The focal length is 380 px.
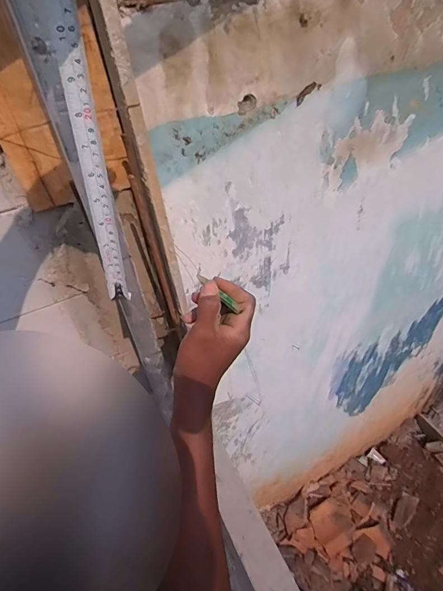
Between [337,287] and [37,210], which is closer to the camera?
[37,210]

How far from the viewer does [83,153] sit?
32.6cm

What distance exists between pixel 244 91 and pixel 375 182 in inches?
20.62

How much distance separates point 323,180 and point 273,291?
0.353 m

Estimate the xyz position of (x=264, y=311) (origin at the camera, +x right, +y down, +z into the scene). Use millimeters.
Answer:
(137, 51, 1209)

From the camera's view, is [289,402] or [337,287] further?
[289,402]

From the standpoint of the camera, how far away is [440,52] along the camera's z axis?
928mm

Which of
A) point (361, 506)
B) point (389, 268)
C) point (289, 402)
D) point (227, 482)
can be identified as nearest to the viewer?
point (227, 482)

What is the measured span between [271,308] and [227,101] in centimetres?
64.5

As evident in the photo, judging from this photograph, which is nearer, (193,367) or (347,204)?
(193,367)

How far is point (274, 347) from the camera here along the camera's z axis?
1.371 metres

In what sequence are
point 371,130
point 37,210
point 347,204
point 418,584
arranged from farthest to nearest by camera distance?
point 418,584 → point 347,204 → point 371,130 → point 37,210

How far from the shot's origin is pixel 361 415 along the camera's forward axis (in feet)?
7.729

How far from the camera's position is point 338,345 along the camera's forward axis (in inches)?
62.54

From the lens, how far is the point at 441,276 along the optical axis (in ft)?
5.599

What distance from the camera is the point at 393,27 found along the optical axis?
83.5 centimetres

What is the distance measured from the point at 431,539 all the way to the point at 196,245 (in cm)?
245.7

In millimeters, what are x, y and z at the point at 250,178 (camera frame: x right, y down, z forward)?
(68, -270, 871)

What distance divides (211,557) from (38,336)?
1.866 ft

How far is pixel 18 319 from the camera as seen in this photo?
72.2cm

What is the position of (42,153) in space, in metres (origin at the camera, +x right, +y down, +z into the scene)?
(-0.264, -0.209, 0.558)

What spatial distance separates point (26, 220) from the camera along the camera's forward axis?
0.620m

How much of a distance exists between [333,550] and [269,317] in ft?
6.216
